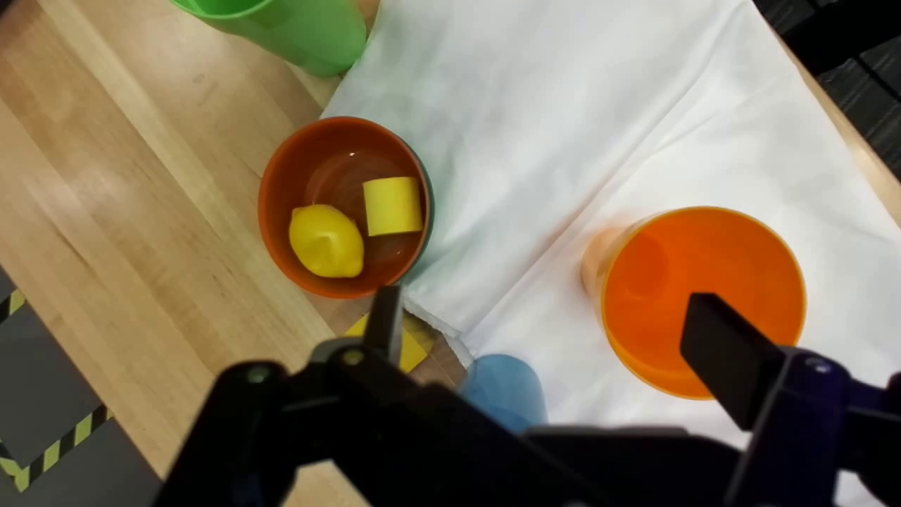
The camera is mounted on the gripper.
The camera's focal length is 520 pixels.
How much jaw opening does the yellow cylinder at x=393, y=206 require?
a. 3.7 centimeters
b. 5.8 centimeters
a. 3.7 centimeters

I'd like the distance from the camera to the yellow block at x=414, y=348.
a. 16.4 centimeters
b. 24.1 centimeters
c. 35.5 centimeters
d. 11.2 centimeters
c. 35.5 centimeters

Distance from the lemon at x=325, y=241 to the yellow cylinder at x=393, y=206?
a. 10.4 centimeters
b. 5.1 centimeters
b. 5.1 centimeters

